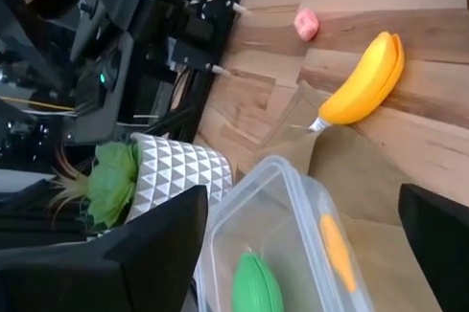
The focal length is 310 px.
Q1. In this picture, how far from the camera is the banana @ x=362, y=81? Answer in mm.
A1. 259

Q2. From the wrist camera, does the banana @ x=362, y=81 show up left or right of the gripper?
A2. right

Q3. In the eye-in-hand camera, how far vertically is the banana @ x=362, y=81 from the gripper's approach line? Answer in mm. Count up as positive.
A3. 14

